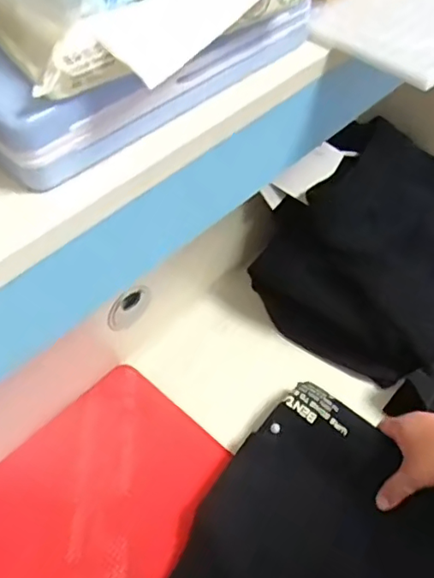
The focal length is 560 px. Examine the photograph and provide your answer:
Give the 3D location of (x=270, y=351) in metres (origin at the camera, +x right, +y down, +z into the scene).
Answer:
(0.076, 0.089, 0.785)

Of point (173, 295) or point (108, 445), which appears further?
point (173, 295)

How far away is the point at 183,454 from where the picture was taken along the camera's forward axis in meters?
0.677

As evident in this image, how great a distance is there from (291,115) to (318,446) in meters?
0.415

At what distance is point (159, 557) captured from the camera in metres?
0.612

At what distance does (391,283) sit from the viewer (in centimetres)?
76.6

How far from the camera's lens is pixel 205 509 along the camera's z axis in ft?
2.093

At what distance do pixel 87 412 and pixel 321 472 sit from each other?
302 millimetres

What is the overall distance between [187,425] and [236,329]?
16.0 cm

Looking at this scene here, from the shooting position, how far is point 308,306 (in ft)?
2.492

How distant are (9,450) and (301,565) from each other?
0.387 metres

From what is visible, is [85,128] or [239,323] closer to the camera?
[85,128]

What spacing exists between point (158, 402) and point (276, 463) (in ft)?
0.559

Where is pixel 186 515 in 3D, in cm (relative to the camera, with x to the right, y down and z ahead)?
(-3.5, 25.9, 63.7)

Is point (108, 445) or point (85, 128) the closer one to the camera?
point (85, 128)

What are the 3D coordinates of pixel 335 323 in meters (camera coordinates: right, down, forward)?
(0.163, 0.048, 0.758)

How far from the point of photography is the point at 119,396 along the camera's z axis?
2.382 feet

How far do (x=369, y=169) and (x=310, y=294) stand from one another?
7.61 inches

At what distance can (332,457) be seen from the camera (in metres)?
0.638

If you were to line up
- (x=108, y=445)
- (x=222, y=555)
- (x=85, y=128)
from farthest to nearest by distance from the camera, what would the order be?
1. (x=108, y=445)
2. (x=222, y=555)
3. (x=85, y=128)

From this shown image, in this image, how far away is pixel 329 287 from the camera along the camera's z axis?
30.13 inches

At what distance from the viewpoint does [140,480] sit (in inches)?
26.12

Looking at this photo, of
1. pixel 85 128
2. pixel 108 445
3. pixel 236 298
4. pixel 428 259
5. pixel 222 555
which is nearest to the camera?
pixel 85 128
